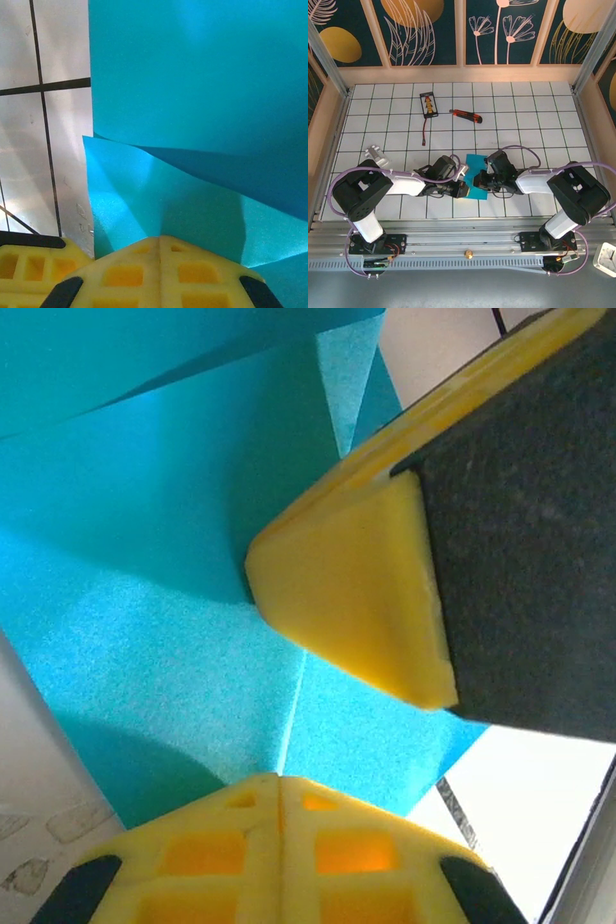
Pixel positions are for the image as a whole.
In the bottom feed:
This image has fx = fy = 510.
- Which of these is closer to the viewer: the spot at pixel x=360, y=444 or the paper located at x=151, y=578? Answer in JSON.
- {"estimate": "paper located at x=151, y=578"}
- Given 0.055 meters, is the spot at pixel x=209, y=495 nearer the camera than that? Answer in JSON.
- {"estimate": false}
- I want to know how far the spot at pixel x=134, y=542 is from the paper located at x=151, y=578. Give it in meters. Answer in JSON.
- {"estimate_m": 0.006}
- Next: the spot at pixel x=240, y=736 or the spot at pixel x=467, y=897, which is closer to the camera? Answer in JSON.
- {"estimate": "spot at pixel x=467, y=897"}
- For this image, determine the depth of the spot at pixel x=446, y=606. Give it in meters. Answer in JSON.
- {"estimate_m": 0.065}
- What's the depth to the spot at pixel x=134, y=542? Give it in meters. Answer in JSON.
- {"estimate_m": 0.079}
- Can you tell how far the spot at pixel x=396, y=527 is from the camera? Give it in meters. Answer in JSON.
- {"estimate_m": 0.062}
